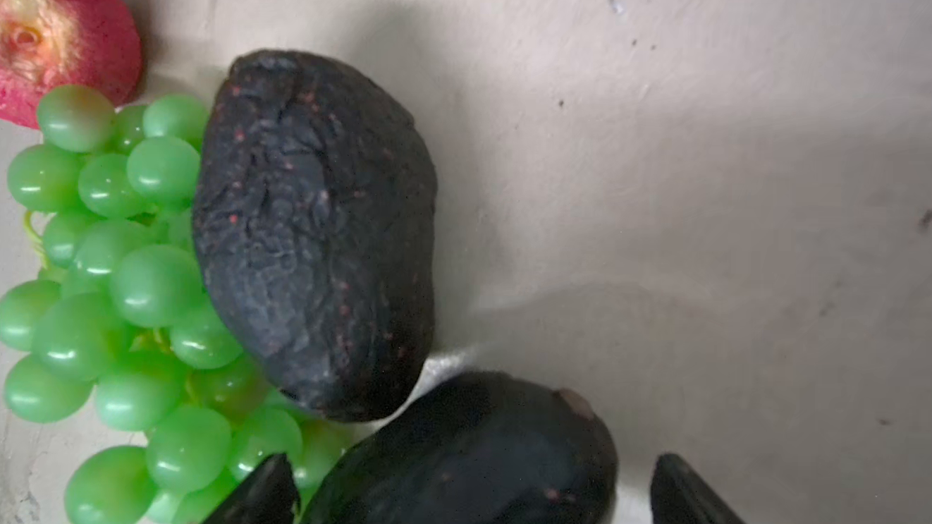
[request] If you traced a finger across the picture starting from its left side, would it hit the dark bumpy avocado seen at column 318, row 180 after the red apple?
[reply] yes
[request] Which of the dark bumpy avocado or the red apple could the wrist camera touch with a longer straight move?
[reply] the red apple
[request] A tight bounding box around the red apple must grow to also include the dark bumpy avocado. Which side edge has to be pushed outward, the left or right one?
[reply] right
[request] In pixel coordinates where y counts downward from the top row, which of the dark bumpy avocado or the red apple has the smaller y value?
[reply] the red apple
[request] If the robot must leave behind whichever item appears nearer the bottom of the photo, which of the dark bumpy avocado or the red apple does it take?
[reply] the red apple
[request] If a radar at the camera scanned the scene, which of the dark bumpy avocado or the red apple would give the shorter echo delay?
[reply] the dark bumpy avocado
